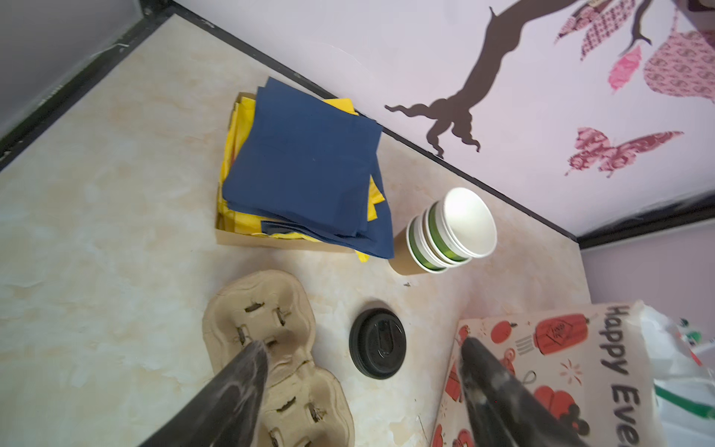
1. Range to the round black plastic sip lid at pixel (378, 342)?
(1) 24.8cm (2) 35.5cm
2
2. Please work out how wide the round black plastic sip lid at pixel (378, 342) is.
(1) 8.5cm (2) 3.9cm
1
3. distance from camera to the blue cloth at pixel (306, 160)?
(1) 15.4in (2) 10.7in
1
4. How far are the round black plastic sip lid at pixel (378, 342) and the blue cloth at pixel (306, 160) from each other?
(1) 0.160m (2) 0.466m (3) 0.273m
3
